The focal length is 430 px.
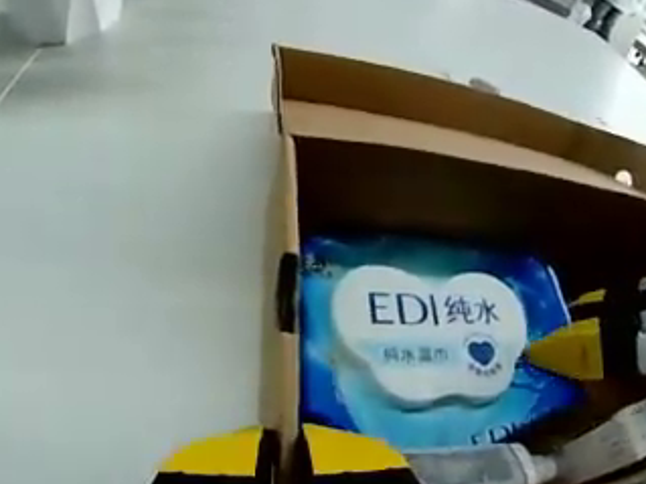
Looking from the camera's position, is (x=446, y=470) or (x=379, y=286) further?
(x=379, y=286)

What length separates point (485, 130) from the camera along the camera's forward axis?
345 millimetres

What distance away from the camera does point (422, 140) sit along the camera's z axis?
285 millimetres

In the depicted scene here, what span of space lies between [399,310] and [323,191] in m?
0.068

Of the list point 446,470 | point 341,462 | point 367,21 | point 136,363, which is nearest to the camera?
point 341,462

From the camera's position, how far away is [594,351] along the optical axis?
0.180m

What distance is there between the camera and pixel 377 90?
31.7cm

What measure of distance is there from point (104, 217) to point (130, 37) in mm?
260

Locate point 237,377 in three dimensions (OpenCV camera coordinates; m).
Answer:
(-0.040, 0.066, 0.198)

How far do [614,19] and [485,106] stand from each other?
3.781 metres

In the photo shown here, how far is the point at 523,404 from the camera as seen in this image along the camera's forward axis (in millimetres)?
186

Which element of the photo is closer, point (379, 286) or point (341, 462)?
point (341, 462)

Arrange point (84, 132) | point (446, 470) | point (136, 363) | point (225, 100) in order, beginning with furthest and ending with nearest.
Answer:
point (225, 100)
point (84, 132)
point (136, 363)
point (446, 470)

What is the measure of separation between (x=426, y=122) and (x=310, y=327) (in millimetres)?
221

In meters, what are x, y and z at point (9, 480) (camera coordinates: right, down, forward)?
(-0.142, 0.112, 0.135)

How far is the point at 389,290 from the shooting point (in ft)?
0.686

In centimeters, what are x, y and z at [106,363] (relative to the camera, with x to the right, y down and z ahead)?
(-10.6, 6.1, 18.6)

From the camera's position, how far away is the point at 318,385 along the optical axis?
170 mm

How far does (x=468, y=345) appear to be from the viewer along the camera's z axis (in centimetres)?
19.9

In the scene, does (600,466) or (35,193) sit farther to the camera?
(35,193)

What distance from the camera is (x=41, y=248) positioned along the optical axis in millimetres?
215

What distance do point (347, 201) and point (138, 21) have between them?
0.386 m

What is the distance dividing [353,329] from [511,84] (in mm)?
439
